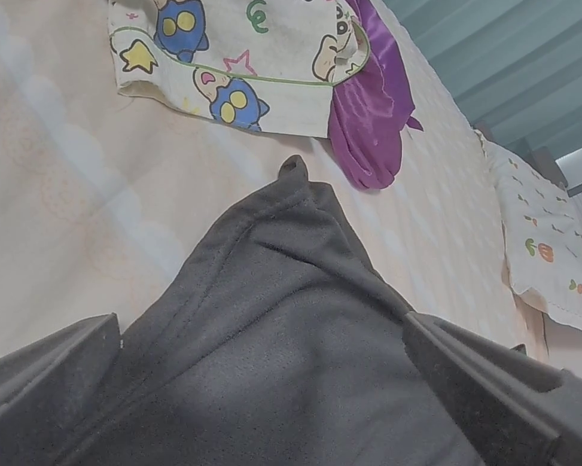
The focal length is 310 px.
Determine whether the surface at (383, 245) or the surface at (265, 20) is closer to the camera.
(A) the surface at (383, 245)
(B) the surface at (265, 20)
(B)
The surface at (258, 452) is how far from the camera?
(A) 12.7 cm
(B) 2.7 cm
(C) 5.9 cm
(A)
From the camera, how far is the surface at (104, 380)?
(A) 13.9 cm
(B) 8.9 cm
(C) 3.7 cm
(D) 5.7 cm
(B)
What is the distance between the surface at (104, 380) and the surface at (159, 353), measured point to point?
(A) 0.6 cm
(B) 2.6 cm
(C) 1.2 cm
(B)
Is the surface at (322, 152) nearer to the point the photo was taken from than the surface at (357, 335)?
(A) Yes
(B) No
(B)
